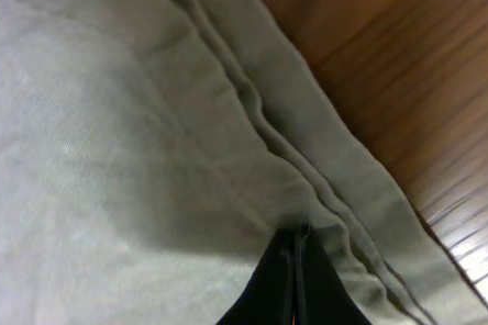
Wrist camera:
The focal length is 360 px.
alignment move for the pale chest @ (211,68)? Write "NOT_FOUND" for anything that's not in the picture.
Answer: NOT_FOUND
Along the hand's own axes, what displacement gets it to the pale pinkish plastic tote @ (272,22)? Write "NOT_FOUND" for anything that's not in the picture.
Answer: NOT_FOUND
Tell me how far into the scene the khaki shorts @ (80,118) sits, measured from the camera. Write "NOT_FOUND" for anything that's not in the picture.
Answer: Roughly 9.5 cm
